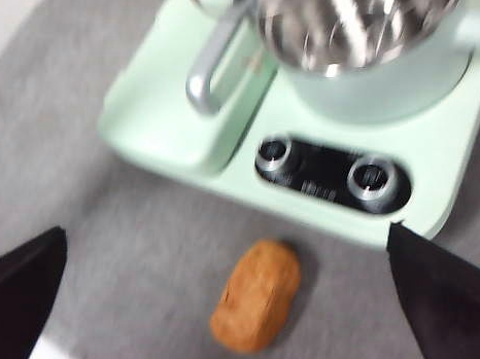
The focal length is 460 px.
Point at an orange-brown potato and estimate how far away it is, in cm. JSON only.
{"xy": [249, 316], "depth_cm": 36.2}
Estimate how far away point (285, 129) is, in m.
0.425
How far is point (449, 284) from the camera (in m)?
0.092
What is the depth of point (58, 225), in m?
0.577
